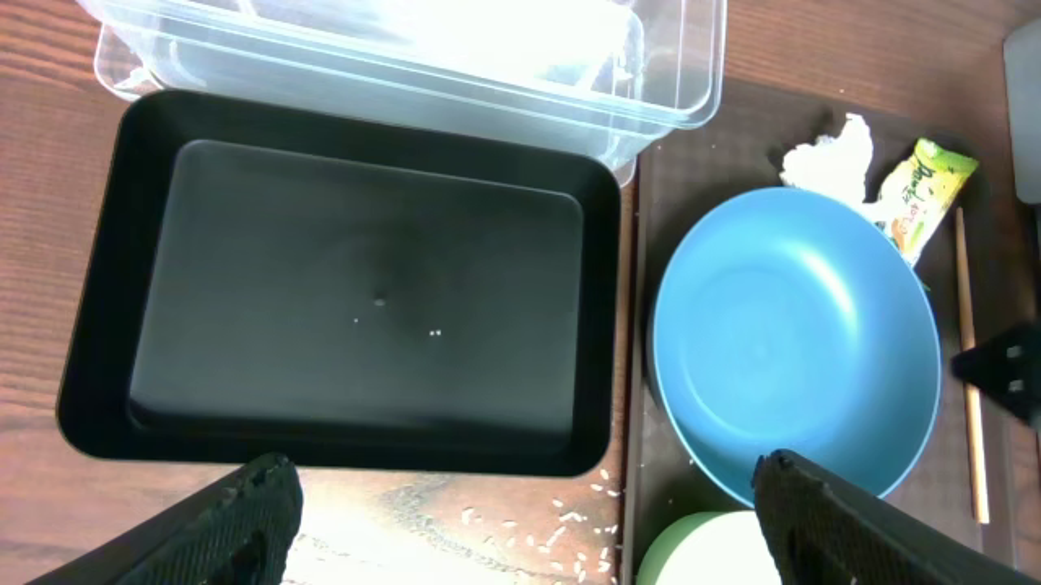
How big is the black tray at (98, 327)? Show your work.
Real size ≈ 27.4 cm
Edge pixels: (87, 272), (615, 295)
Size in the image = √((615 − 87)² + (295 − 272)²) = 529 px
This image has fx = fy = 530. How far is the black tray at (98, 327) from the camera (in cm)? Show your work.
Depth = focal length × real size ÷ size in the image = 530 × 27.4 ÷ 529 = 27.5 cm
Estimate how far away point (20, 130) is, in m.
0.290
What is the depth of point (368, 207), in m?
0.321
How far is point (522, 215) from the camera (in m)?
0.342
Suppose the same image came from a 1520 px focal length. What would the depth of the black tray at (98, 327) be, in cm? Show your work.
Depth = focal length × real size ÷ size in the image = 1520 × 27.4 ÷ 529 = 78.7 cm
